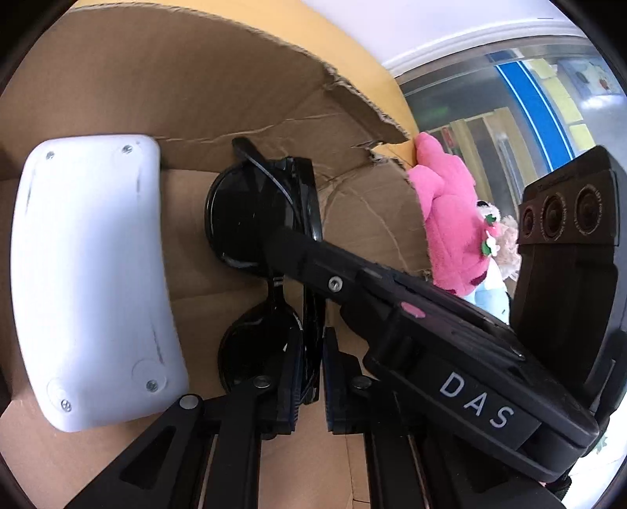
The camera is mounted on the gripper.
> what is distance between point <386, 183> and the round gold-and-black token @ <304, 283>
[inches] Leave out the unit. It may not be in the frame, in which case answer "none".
none
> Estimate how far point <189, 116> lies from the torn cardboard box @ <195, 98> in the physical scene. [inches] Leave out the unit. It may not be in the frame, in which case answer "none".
0.3
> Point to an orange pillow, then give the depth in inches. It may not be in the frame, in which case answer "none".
none
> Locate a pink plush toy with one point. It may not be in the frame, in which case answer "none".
<450, 219>
